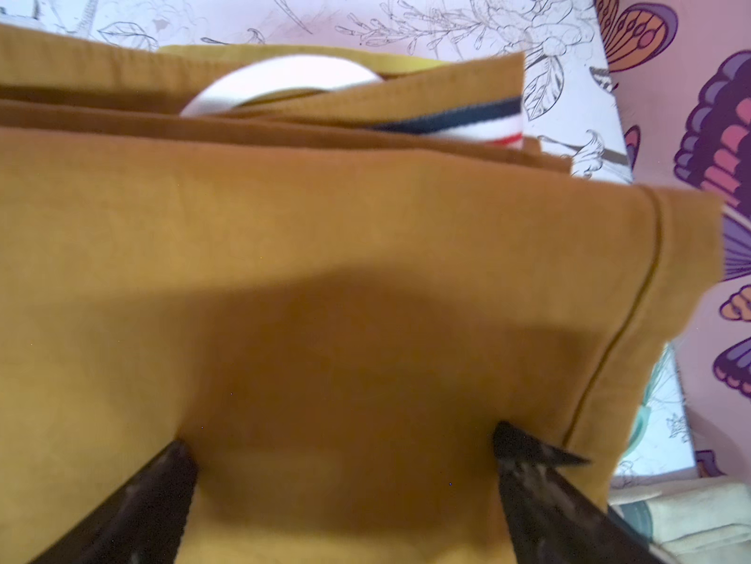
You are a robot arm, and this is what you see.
- measured fingertip distance to the cloth at (700, 517): 330 mm
